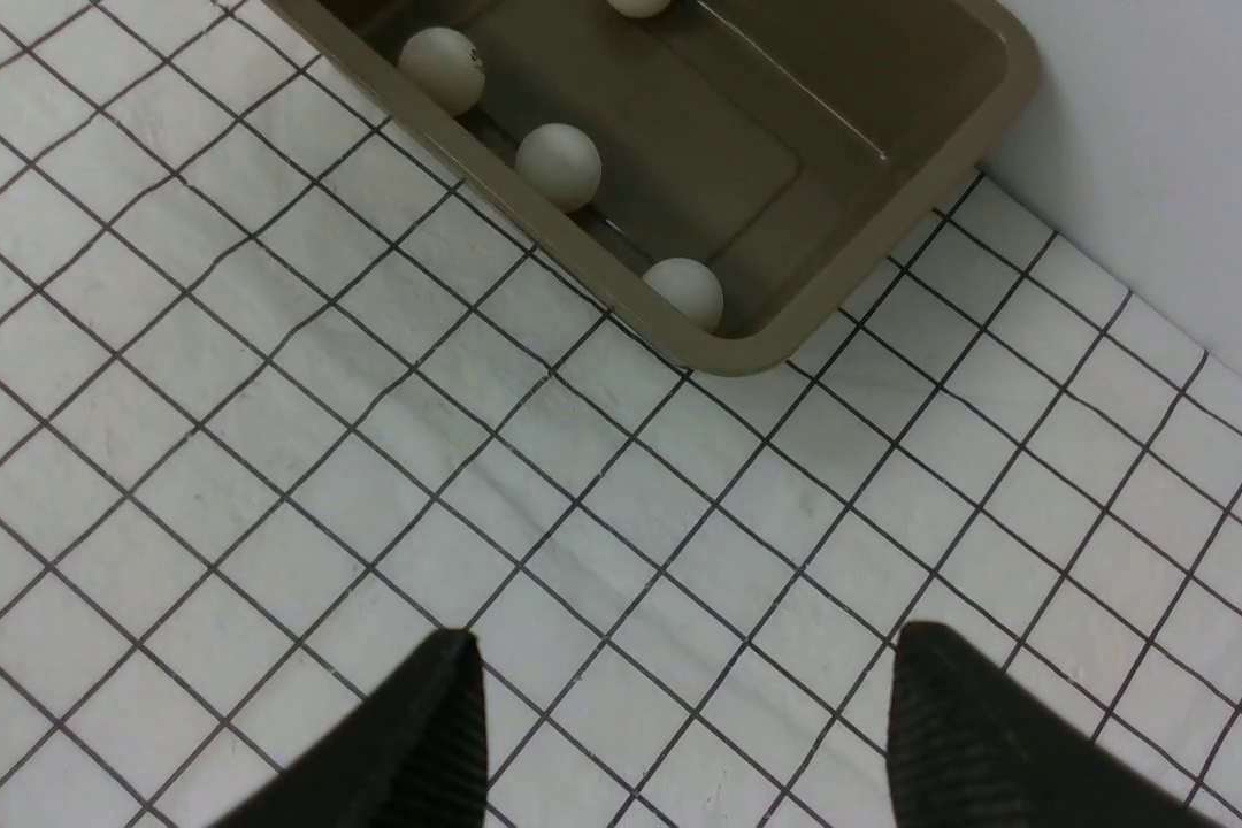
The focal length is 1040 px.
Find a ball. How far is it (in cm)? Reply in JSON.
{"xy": [559, 165], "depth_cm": 47.0}
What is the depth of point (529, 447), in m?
0.46
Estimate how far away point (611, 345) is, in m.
0.48
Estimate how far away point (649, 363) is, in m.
0.48
